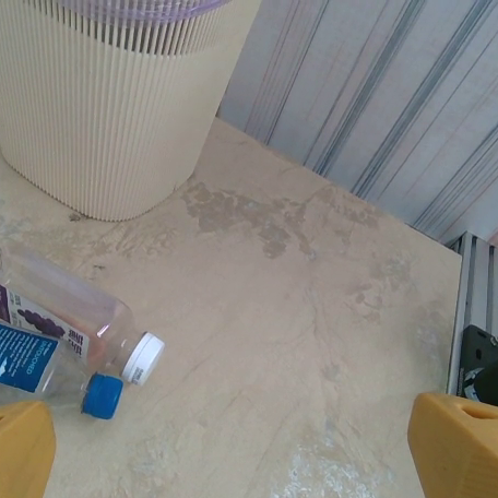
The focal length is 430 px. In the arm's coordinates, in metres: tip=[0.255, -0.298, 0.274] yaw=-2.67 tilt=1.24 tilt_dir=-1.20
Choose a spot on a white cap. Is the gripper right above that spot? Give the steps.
White cap: pixel (143, 358)
Spot straight below the gripper: below the picture
Offset right in the picture ≈ -0.008 m
Offset up in the picture ≈ 0.130 m
Picture right, in the arm's axes = (cos(yaw), sin(yaw)) = (cos(-2.67), sin(-2.67)) = (-0.891, -0.454)
Picture up, in the arm's axes = (-sin(yaw), cos(yaw)) = (0.454, -0.891)
Move = offset right * picture right + offset up * picture up = -0.008 * (-0.891, -0.454) + 0.130 * (0.454, -0.891) = (0.066, -0.112) m
Goal = tip + move = (0.255, -0.298) + (0.066, -0.112) = (0.321, -0.410) m
Length of the move = sqrt(0.066^2 + (-0.112)^2) = 0.130 m
Lined up (within 0.02 m)? 0.130 >= 0.02, so no
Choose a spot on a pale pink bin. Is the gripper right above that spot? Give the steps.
Pale pink bin: pixel (108, 110)
Spot straight below the gripper: below the picture
Offset right in the picture ≈ -0.075 m
Offset up in the picture ≈ 0.294 m
Picture right, in the arm's axes = (cos(yaw), sin(yaw)) = (cos(-2.67), sin(-2.67)) = (-0.891, -0.454)
Picture up, in the arm's axes = (-sin(yaw), cos(yaw)) = (0.454, -0.891)
Move = offset right * picture right + offset up * picture up = -0.075 * (-0.891, -0.454) + 0.294 * (0.454, -0.891) = (0.200, -0.228) m
Goal = tip + move = (0.255, -0.298) + (0.200, -0.228) = (0.455, -0.526) m
Length of the move = sqrt(0.200^2 + (-0.228)^2) = 0.303 m
Lined up (within 0.02 m)? 0.303 >= 0.02, so no
